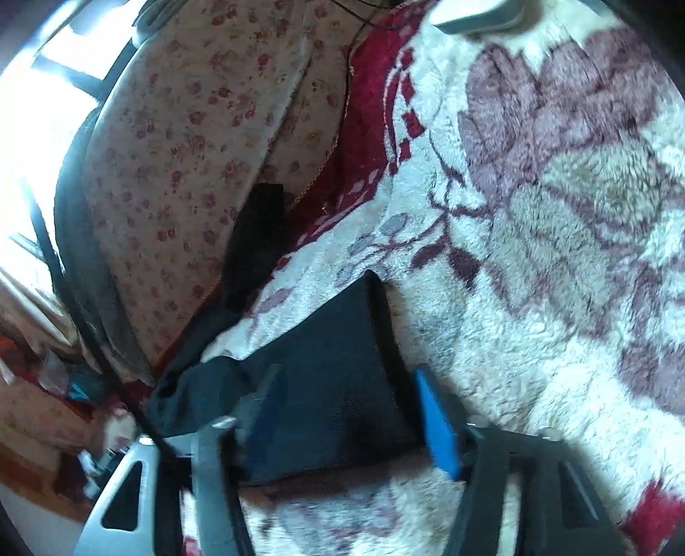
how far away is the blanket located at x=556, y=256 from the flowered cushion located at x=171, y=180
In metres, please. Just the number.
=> 0.547
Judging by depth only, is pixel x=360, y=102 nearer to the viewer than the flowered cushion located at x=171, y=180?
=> yes
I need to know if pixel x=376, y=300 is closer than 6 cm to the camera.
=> no
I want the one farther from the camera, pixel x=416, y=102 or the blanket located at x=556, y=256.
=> pixel x=416, y=102
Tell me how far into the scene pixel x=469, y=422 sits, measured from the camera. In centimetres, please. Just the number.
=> 7.2
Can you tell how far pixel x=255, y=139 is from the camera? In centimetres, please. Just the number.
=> 32.4
